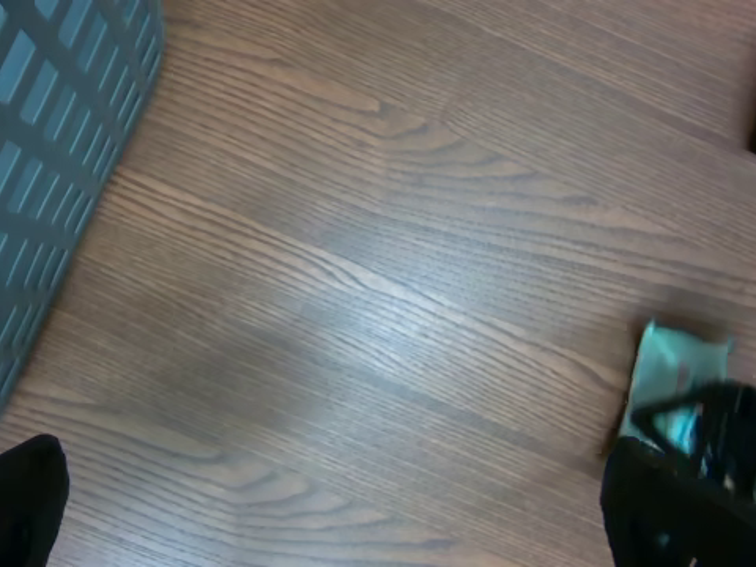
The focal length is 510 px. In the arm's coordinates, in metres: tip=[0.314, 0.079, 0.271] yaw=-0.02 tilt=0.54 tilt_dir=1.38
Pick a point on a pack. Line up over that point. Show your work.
Pack: pixel (673, 370)
Where the gripper would land: (285, 360)
Gap right in the image ≈ 0.295 m
Gap up in the image ≈ -0.005 m
Image right, in the arm's axes = (cos(yaw), sin(yaw)) = (cos(-0.02), sin(-0.02)) = (1.000, -0.020)
Image up, in the arm's axes = (-sin(yaw), cos(yaw)) = (0.020, 1.000)
Move = gap right · image right + gap up · image up = 0.295 · (1.000, -0.020) + (-0.005) · (0.020, 1.000) = (0.295, -0.011) m
Target = tip + move = (0.314, 0.079) + (0.295, -0.011) = (0.609, 0.068) m
Length of the move = √(0.295² + (-0.011)²) = 0.295 m
Lined up already (within 0.02 m)? 0.295 ≥ 0.02, so no
